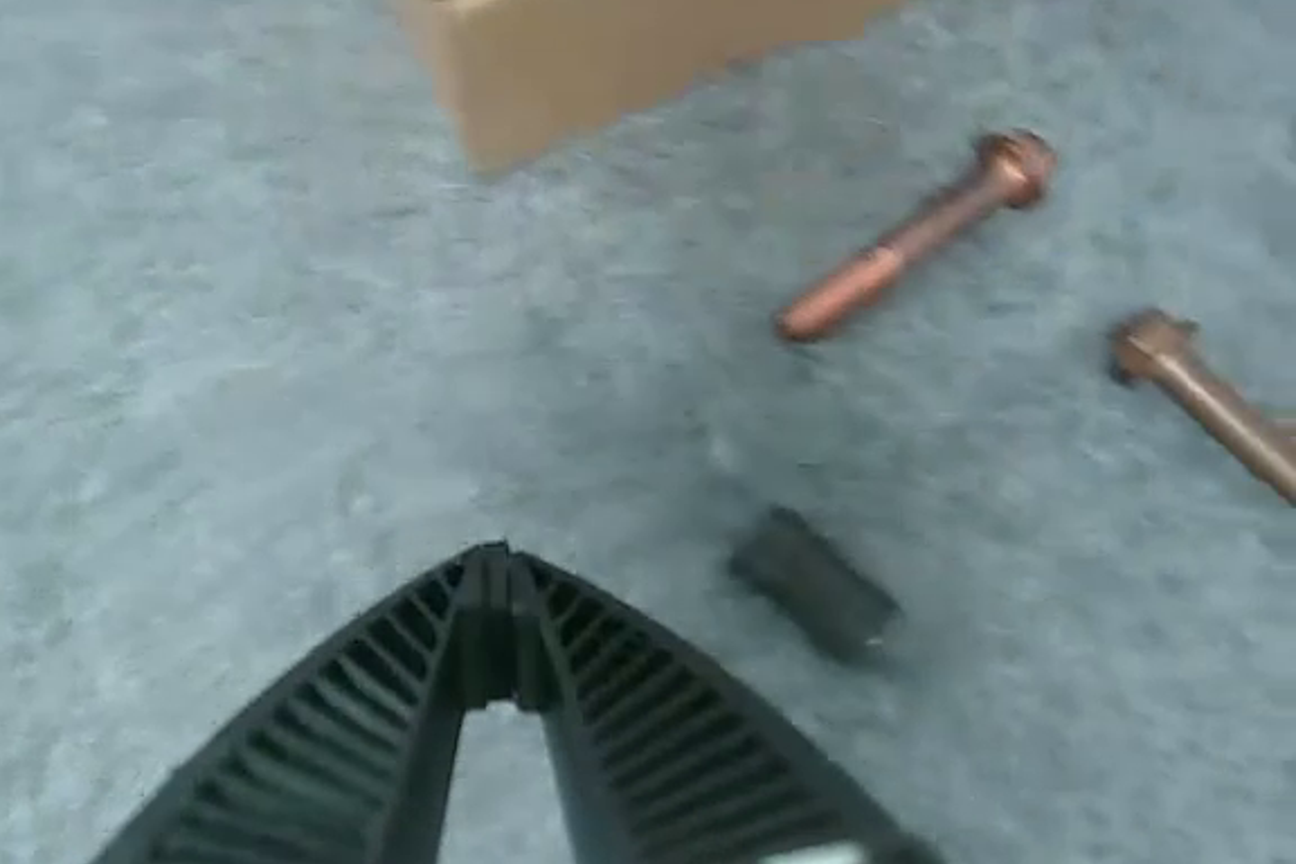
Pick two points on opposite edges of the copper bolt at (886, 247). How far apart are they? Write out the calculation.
True span ≈ 7.4 cm
Opposite edges: (781, 313), (1048, 147)
Span in the image = √((1048 − 781)² + (313 − 147)²) = 314 px
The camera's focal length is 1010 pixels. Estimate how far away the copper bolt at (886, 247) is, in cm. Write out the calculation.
Distance from the camera = focal length × true span / span in the image = 1010 × 7.4 / 314 = 23.8 cm
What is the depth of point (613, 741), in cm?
9.5
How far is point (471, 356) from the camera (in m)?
0.251
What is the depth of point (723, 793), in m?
0.087
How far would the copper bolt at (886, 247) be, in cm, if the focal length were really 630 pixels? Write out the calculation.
Distance from the camera = focal length × true span / span in the image = 630 × 7.4 / 314 = 14.8 cm
